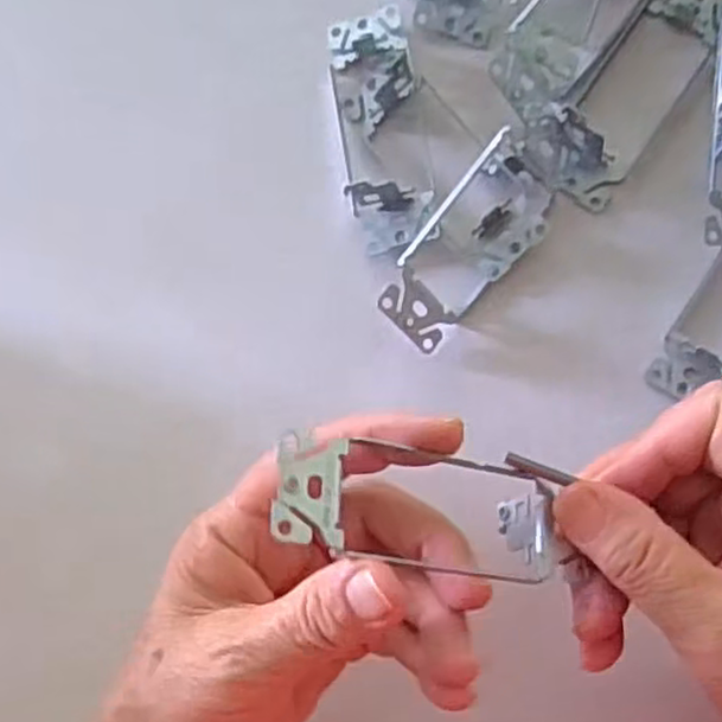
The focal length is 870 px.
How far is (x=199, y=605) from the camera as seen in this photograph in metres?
0.269

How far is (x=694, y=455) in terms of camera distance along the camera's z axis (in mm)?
263

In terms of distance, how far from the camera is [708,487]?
0.274 metres

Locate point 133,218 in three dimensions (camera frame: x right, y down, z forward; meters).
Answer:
(-0.100, -0.058, 0.422)

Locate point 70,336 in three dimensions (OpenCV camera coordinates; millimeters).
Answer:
(-128, -7, 409)

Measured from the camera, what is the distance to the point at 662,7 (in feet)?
1.312

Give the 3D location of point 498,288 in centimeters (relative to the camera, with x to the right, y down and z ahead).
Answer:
(6.0, -2.8, 38.2)

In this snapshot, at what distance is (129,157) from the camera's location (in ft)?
1.406

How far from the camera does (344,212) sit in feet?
1.307

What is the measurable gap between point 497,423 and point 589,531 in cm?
10.8

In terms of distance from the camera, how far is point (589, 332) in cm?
37.2

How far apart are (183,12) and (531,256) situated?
195mm

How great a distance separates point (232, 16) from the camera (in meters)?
0.437

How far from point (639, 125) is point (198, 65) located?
197mm

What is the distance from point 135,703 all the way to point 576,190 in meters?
0.270

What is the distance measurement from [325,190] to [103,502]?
16.7 centimetres

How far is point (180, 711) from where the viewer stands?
254 millimetres

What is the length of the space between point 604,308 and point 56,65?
27.0 cm
